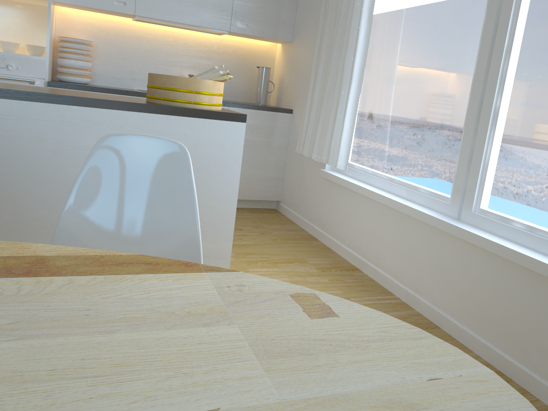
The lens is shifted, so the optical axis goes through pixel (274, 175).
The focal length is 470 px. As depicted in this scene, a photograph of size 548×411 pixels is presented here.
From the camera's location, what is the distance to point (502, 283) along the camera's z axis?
208 cm

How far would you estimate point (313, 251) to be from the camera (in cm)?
337

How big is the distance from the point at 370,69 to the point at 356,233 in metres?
1.14

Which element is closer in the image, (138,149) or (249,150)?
(138,149)

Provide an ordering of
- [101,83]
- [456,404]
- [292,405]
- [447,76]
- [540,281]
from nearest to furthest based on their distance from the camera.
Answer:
1. [292,405]
2. [456,404]
3. [540,281]
4. [447,76]
5. [101,83]

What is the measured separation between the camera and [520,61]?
7.11ft

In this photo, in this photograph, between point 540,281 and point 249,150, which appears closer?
point 540,281

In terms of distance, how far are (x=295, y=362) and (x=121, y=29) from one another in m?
4.11

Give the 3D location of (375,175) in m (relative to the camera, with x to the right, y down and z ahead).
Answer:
(0.68, 0.00, 3.15)

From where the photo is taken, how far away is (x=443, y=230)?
2366 mm

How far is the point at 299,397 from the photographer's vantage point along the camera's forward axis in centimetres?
53

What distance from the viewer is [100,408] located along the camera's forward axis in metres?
0.47

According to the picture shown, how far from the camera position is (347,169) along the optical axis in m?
3.46

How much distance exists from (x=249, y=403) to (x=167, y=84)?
1.88 m

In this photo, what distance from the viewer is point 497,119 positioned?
7.38 feet

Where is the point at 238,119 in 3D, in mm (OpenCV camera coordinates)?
(-168, -264, 2230)

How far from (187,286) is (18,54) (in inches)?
131

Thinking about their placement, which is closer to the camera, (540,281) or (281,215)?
(540,281)

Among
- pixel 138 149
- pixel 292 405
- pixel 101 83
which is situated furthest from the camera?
pixel 101 83

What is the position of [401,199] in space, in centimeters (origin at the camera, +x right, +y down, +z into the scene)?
(75, 14, 280)

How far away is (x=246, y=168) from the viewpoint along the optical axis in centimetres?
422

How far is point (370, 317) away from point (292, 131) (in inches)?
139

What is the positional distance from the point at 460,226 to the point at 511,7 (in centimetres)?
104
